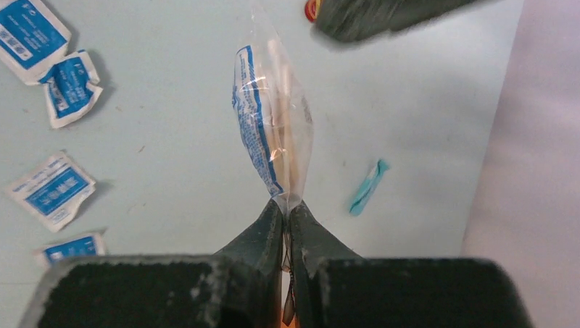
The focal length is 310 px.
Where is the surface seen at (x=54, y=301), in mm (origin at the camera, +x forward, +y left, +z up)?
(31, 24, -14)

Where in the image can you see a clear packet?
(271,128)

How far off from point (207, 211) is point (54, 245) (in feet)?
0.41

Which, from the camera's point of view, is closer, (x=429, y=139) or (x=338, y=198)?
(x=338, y=198)

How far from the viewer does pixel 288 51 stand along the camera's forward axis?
31.3 cm

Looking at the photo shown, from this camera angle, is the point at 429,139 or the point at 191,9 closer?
the point at 191,9

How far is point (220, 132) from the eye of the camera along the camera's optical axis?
29.5 centimetres

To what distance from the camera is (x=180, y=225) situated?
291mm

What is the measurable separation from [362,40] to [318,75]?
0.24 metres

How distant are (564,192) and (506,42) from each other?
0.23 metres

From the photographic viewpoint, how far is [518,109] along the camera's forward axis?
1.438 feet

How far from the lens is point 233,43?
0.949ft

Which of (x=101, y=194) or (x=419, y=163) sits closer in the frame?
(x=101, y=194)

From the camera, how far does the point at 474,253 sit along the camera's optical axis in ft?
1.49

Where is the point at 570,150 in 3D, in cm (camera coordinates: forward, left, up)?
(37.7, -34.1, 1.6)

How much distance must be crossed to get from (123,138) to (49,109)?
0.06 metres

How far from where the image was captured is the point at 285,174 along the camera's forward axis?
0.13 m

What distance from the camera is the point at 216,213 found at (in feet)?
1.00
